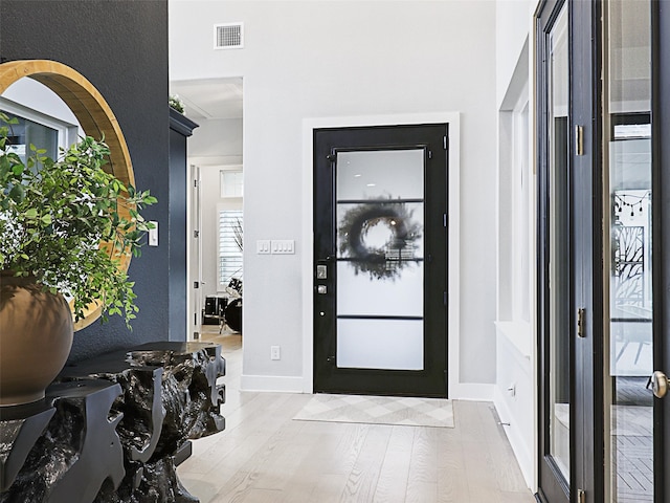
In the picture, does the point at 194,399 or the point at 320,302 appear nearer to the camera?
the point at 194,399

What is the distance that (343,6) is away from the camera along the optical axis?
4.52m

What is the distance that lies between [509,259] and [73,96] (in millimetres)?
3031

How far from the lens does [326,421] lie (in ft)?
12.3

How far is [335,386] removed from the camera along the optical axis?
177 inches

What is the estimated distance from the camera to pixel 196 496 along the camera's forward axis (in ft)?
8.36

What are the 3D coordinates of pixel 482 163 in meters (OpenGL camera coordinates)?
(1.12, 0.67, -4.35)

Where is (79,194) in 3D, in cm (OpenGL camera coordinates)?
(-70, 16, -155)

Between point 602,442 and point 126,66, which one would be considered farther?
point 126,66

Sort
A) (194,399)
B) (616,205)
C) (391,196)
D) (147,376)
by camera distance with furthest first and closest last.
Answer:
(391,196) > (194,399) > (147,376) > (616,205)

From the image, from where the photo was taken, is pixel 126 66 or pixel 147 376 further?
pixel 126 66

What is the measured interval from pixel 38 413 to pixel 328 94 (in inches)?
142

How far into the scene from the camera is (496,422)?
3752 millimetres

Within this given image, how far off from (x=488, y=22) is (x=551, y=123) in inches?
90.2

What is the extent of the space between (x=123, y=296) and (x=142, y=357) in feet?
1.93

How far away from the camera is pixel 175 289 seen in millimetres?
3691

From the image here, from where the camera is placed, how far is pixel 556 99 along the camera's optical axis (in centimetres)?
235

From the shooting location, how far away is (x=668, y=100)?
1.19m

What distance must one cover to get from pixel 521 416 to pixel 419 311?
142cm

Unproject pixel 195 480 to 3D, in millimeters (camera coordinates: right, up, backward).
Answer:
(-671, -1098, -2744)

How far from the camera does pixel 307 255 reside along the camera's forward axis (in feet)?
14.8

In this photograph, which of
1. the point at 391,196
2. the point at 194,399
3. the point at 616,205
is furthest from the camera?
the point at 391,196

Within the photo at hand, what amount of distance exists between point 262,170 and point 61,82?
8.39 ft
